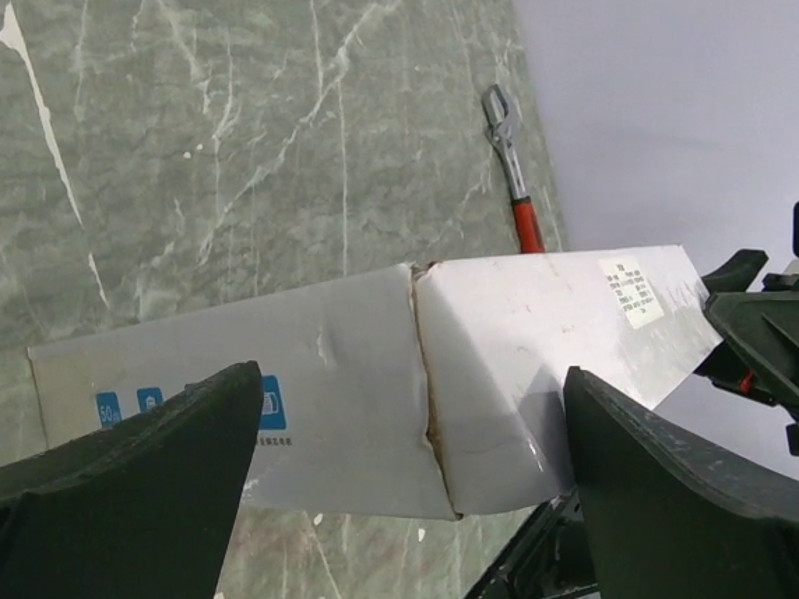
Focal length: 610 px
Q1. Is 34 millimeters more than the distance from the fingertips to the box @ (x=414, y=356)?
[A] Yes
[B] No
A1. [A] Yes

